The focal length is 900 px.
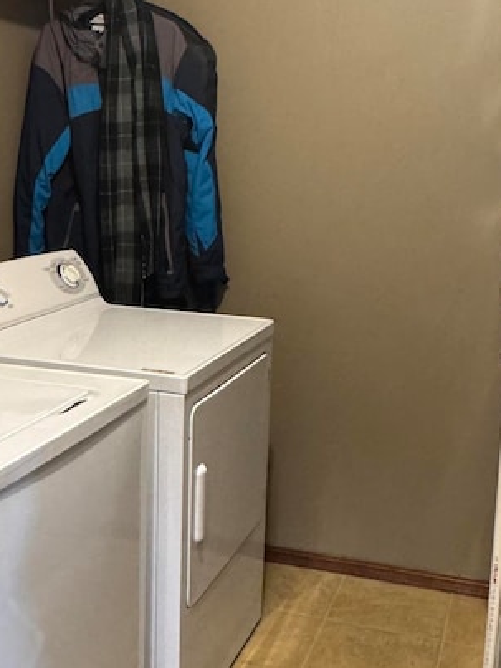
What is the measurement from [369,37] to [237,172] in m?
0.54

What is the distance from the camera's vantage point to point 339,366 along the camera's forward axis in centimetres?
283

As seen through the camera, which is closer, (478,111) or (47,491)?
(47,491)

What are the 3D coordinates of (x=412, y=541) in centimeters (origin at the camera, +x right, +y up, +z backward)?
(51, -66, -287)

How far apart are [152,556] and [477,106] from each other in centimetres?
154

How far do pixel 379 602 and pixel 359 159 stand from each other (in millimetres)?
1340

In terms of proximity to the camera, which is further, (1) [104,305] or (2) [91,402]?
(1) [104,305]

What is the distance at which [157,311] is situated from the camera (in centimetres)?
246

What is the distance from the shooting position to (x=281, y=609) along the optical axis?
2698 mm

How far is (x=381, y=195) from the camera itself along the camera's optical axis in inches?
106

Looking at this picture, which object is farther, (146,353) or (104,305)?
(104,305)

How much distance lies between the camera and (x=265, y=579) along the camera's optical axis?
9.47 ft

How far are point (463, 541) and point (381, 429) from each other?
429mm

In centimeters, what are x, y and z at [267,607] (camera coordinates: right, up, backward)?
(5, -83, -270)

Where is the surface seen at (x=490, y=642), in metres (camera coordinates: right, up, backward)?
(0.57, -0.73, -2.16)

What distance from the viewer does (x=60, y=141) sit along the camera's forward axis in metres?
2.64

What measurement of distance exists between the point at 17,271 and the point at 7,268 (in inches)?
1.4

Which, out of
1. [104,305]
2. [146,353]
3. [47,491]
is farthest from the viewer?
[104,305]

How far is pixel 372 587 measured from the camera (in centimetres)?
287

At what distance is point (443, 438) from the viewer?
9.10 feet

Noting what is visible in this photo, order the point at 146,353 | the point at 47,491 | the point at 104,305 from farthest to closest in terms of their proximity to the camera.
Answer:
the point at 104,305, the point at 146,353, the point at 47,491

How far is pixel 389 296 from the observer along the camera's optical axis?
2.75 m

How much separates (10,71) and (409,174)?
1209 mm
